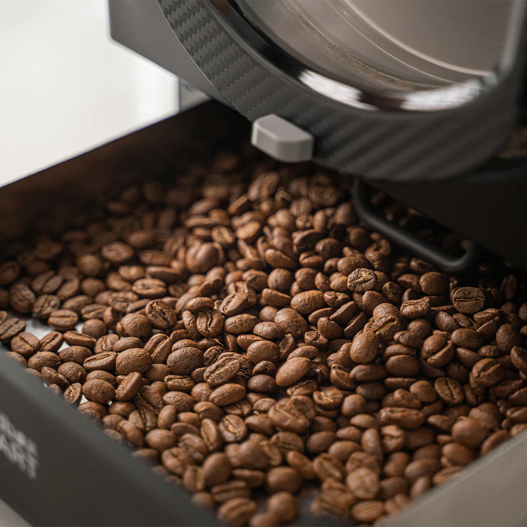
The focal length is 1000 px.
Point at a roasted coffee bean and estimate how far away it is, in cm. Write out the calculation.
Pixel: (364, 347)
Endpoints: (355, 362), (373, 332)
Span in the image = sqrt((373 - 355)^2 + (362 - 332)^2) = 35 px
Actual span ≈ 1.0 cm
Distance from the camera = focal length * actual span / span in the image = 1000 * 1.0 / 35 = 28.6 cm
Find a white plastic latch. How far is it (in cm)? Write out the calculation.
Pixel: (282, 139)
Endpoints: (252, 126), (312, 153)
Span in the image = sqrt((312 - 252)^2 + (153 - 126)^2) = 66 px
Actual span ≈ 1.9 cm
Distance from the camera = focal length * actual span / span in the image = 1000 * 1.9 / 66 = 28.8 cm
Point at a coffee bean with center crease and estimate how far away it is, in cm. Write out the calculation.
Pixel: (222, 371)
Endpoints: (205, 381), (238, 361)
Span in the image = sqrt((238 - 205)^2 + (381 - 361)^2) = 39 px
Actual span ≈ 1.1 cm
Distance from the camera = focal length * actual span / span in the image = 1000 * 1.1 / 39 = 28.2 cm
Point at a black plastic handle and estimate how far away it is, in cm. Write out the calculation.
Pixel: (409, 237)
Endpoints: (353, 200), (469, 269)
Span in the image = sqrt((469 - 353)^2 + (269 - 200)^2) = 135 px
Actual span ≈ 4.4 cm
Distance from the camera = focal length * actual span / span in the image = 1000 * 4.4 / 135 = 32.6 cm
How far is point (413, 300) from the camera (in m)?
0.309
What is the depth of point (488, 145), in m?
0.257
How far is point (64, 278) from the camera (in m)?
0.337
